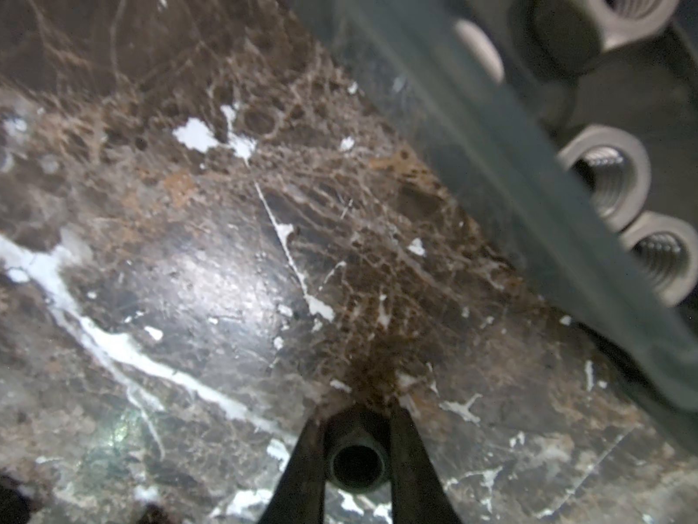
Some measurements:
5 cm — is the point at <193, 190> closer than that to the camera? nope
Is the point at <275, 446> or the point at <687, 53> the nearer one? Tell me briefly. the point at <687, 53>
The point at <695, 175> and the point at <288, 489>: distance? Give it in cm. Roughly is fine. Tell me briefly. approx 13 cm
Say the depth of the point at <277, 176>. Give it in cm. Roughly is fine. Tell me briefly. Around 8 cm.
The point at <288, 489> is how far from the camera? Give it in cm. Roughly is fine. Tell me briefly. About 6 cm from the camera.
